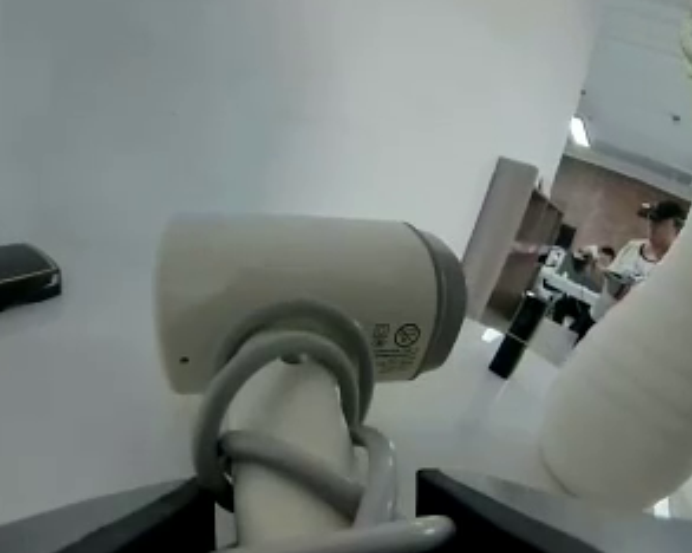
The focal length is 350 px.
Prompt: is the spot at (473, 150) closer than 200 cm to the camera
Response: Yes

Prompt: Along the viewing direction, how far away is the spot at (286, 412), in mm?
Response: Close to 99 mm.

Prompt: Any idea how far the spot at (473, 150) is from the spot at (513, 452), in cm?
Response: The distance is about 90.0 cm.

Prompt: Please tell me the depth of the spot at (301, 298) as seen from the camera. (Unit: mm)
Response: Around 118 mm.

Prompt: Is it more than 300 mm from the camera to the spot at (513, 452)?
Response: No

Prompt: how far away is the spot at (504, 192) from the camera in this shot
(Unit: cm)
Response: I'd estimate 109.2 cm.

